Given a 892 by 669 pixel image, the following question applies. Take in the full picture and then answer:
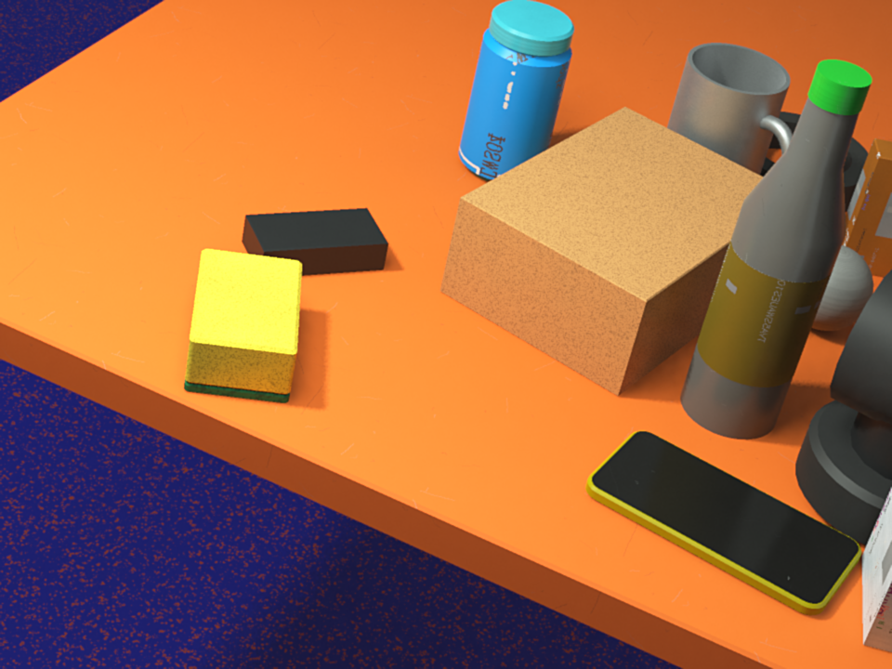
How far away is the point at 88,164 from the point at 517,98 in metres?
0.287

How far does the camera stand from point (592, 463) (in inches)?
40.75

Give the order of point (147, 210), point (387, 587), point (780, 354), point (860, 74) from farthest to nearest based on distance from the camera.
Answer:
point (387, 587), point (147, 210), point (780, 354), point (860, 74)

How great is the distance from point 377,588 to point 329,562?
0.067 metres

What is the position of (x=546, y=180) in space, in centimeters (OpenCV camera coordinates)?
(6.3, -9.6, 113.9)

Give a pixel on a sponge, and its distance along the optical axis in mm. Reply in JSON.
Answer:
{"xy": [244, 326], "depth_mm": 1016}

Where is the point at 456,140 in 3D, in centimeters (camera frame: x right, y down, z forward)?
(0.8, -13.9, 130.4)

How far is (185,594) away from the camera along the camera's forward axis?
2041 mm

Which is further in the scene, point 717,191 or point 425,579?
point 425,579

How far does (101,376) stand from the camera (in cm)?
103.1

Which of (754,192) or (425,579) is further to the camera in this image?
(425,579)

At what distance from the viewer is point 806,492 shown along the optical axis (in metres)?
1.037

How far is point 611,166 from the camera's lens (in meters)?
1.168

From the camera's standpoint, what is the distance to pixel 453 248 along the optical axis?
1124 mm

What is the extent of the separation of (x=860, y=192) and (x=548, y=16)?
24.3 centimetres

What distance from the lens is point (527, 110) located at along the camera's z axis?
1224 millimetres

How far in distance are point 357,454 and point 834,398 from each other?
0.269 meters

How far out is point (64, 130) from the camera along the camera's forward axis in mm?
1219
